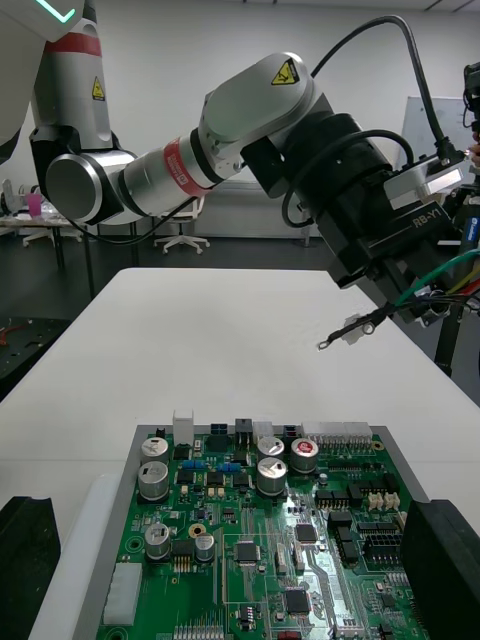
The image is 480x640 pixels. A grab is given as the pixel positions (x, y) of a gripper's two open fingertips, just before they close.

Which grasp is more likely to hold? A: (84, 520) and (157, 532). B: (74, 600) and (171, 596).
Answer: B

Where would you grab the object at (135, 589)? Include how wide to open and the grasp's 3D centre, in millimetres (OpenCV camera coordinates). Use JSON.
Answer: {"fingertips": [[85, 595], [162, 598]], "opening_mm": 36, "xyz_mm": [-51, 128, 180]}

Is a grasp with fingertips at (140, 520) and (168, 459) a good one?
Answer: No

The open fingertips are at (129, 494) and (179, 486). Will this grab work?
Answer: Yes

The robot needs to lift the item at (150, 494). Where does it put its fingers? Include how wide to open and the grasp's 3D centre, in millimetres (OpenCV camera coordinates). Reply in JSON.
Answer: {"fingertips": [[121, 492], [187, 481]], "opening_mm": 39, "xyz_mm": [-48, 100, 237]}

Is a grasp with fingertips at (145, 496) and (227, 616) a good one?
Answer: No

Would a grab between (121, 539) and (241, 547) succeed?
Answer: Yes

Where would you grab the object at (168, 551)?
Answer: [[143, 525], [216, 577]]

